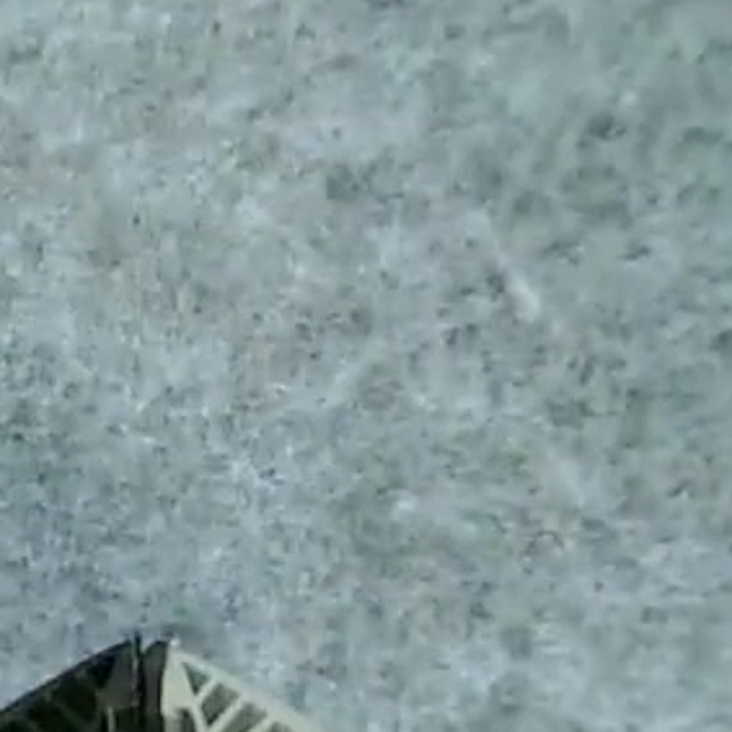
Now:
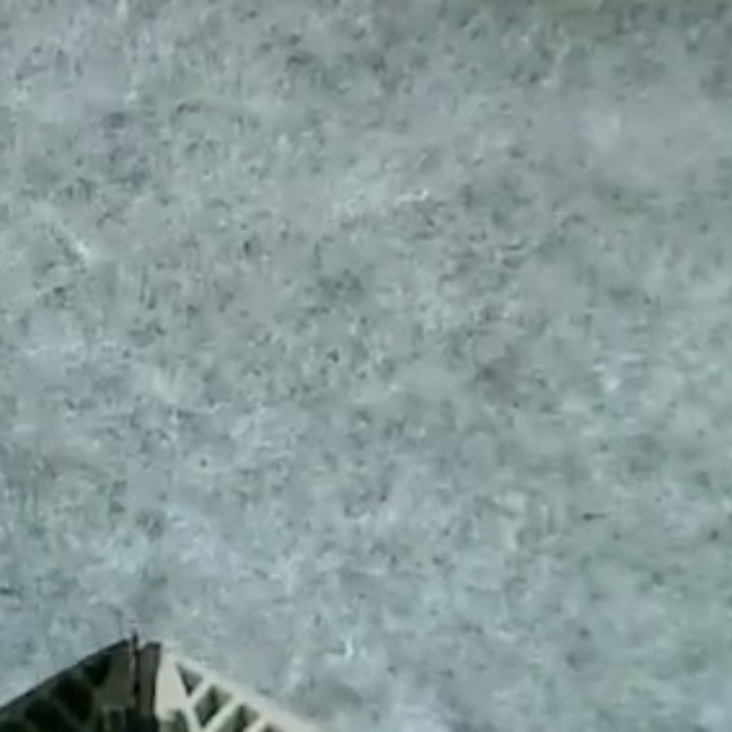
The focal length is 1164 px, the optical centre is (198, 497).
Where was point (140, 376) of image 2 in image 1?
[546, 463]
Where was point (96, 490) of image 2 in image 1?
[458, 584]
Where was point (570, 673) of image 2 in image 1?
out of view
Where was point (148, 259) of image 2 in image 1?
[594, 321]
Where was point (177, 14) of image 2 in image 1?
[718, 3]
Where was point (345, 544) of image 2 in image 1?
out of view
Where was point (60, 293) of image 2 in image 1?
[471, 334]
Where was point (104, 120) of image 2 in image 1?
[585, 123]
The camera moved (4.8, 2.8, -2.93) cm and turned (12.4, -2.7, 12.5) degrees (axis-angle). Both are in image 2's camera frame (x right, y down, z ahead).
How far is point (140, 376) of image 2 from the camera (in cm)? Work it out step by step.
In image 1: (546, 463)
Lens distortion: small
With the camera's turn undone = (546, 463) rotated by (-12.4, 2.7, -12.5) degrees = (622, 633)
Shift in x = 622 - 140 = 482 px
Pixels from centre = 622 - 198 = 424 px
Depth = (focal length * move right - pixels from centre * move ahead) / shift = (1164 * 4.8 - 424 * (-2.93)) / 482 = (5587.2 - (-1242.32)) / 482 = 6829.52 / 482 = 14.2 cm
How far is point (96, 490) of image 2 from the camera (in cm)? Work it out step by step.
In image 1: (458, 584)
Lens distortion: small
With the camera's turn undone = (458, 584) rotated by (-12.4, 2.7, -12.5) degrees = (568, 778)
Shift in x = 568 - 96 = 472 px
Pixels from centre = 568 - 198 = 370 px
Depth = (focal length * move right - pixels from centre * move ahead) / shift = (1164 * 4.8 - 370 * (-2.93)) / 472 = (5587.2 - (-1084.1)) / 472 = 6671.3 / 472 = 14.1 cm
